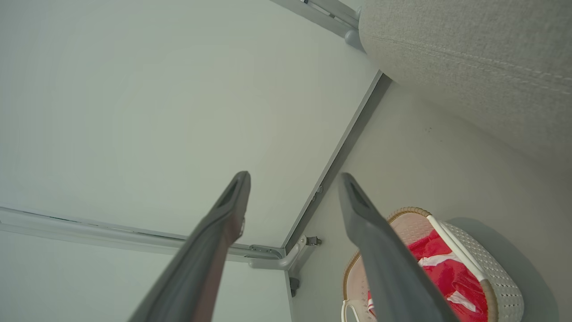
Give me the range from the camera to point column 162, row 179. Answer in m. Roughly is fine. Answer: 0.81 m.
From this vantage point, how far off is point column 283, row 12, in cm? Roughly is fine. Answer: 61 cm.
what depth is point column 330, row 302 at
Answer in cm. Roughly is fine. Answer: 77 cm.
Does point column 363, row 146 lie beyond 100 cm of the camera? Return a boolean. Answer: False
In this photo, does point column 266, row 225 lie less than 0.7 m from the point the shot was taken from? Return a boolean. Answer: False
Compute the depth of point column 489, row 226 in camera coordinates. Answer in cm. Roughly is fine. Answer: 40 cm.
